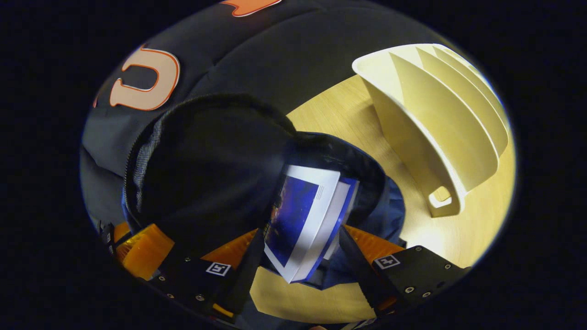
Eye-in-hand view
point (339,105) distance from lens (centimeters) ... 39.0
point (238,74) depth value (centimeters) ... 31.7
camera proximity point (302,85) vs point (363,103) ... point (363,103)
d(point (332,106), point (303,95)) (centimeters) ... 11.6
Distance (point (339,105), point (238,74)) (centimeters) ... 31.8
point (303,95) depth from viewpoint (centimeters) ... 44.3
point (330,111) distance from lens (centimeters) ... 40.2
